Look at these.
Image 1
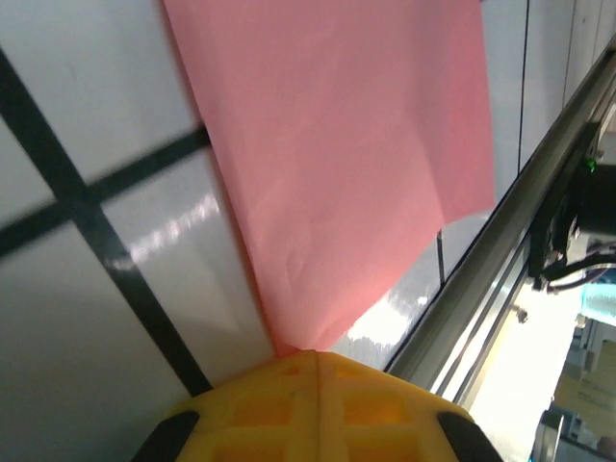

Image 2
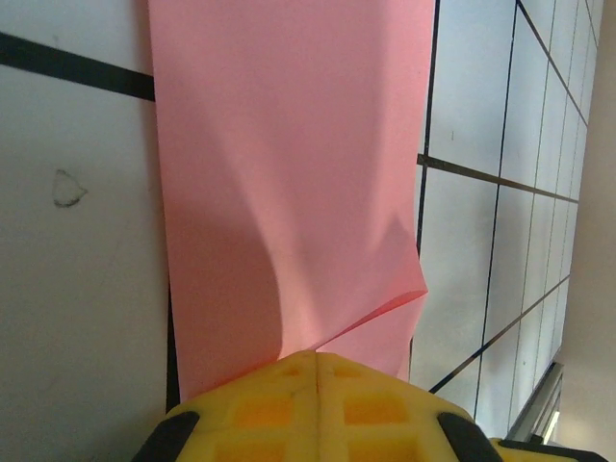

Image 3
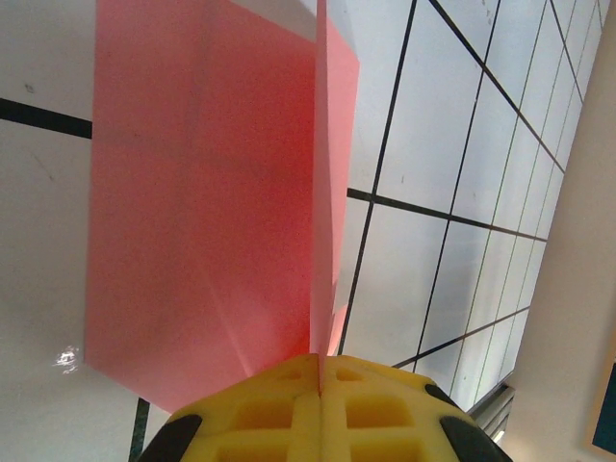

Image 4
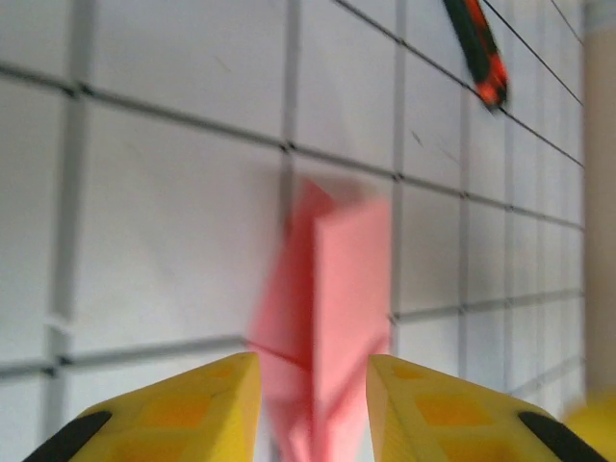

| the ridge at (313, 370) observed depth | 21.2 cm. |
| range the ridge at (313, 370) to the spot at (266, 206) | 9.5 cm. |
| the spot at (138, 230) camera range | 15.3 cm. |
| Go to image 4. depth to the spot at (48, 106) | 13.4 cm. |
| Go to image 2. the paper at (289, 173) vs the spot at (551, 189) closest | The paper at (289, 173). |
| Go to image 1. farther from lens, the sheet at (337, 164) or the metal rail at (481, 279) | The metal rail. |
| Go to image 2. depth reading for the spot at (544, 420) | 45.8 cm. |
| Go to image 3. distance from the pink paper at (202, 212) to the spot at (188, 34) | 4.8 cm. |
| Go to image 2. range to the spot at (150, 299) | 6.6 cm. |
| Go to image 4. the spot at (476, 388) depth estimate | 7.2 cm. |
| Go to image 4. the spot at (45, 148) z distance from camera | 13.3 cm. |
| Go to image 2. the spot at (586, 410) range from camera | 56.7 cm. |
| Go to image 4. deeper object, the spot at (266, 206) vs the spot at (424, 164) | The spot at (424, 164). |
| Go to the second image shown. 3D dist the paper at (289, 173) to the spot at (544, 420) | 53.1 cm. |
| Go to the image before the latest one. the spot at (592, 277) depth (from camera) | 56.2 cm. |
